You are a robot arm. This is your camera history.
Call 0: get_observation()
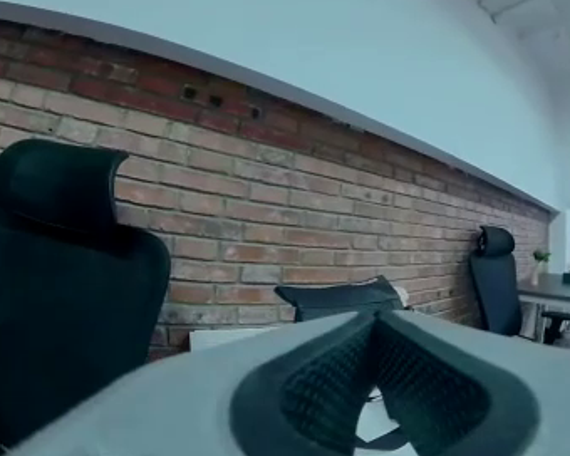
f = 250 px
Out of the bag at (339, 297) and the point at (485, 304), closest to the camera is the bag at (339, 297).
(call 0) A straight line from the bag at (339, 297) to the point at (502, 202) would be one hundred fifty-three centimetres long.
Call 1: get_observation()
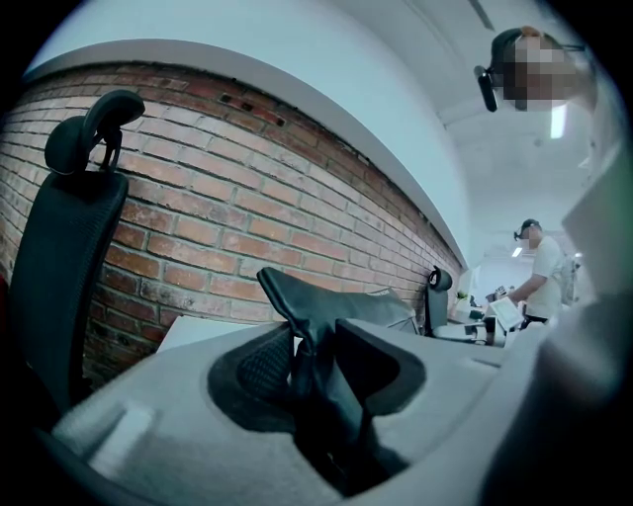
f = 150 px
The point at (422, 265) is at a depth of ninety-one centimetres.
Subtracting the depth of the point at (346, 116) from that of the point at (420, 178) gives twenty-one centimetres.
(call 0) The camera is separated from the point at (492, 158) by ninety-seven centimetres.
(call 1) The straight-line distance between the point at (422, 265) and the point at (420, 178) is sixty-one centimetres.
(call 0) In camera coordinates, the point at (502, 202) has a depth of one hundred twenty-five centimetres.
